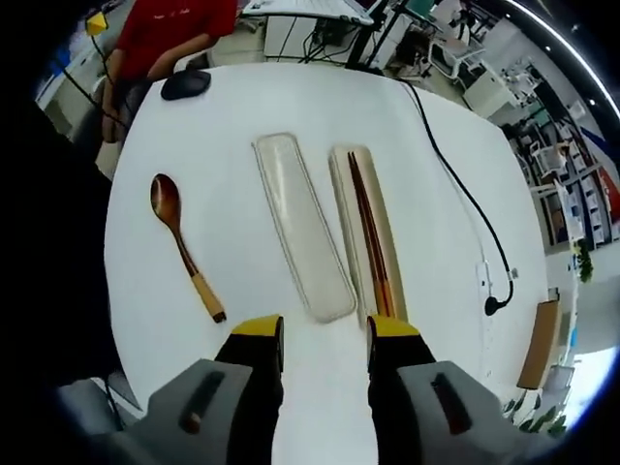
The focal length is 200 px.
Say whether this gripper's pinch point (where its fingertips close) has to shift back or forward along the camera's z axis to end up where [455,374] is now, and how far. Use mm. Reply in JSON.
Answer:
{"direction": "back", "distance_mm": 81}

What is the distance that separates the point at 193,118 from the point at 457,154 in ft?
1.668

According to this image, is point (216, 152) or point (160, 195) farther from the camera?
point (216, 152)

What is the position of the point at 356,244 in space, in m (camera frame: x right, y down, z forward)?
(0.041, 0.021, 0.236)

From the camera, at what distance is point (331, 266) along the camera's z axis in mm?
225

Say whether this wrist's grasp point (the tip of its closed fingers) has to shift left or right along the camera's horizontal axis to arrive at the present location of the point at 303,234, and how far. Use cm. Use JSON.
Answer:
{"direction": "left", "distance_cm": 3.0}

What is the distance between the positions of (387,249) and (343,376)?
0.532 feet

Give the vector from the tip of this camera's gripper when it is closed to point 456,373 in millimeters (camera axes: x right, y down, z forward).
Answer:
(38, -3, -81)

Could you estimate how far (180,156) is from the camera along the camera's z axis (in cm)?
21.7

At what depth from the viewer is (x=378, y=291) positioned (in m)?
0.224

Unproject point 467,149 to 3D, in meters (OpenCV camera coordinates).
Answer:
(0.357, -0.188, 0.379)

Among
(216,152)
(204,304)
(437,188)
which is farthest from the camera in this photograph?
(437,188)

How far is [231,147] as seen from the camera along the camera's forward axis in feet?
0.777

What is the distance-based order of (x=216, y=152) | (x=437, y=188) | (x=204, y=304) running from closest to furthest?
(x=204, y=304)
(x=216, y=152)
(x=437, y=188)

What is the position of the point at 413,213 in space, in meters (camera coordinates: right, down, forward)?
(0.134, -0.019, 0.275)

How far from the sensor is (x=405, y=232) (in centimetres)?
26.3

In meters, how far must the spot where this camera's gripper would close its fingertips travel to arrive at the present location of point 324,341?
0.102

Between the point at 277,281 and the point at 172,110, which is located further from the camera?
the point at 172,110

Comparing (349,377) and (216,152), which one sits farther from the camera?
(216,152)

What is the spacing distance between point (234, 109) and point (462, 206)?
0.420 metres

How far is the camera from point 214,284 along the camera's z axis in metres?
0.191

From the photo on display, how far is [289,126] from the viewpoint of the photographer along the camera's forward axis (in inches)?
10.48

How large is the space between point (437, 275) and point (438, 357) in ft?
0.430

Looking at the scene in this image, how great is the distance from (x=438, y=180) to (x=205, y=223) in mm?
360

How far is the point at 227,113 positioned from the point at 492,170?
2.058ft

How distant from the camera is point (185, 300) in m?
0.177

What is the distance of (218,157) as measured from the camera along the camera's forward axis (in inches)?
9.03
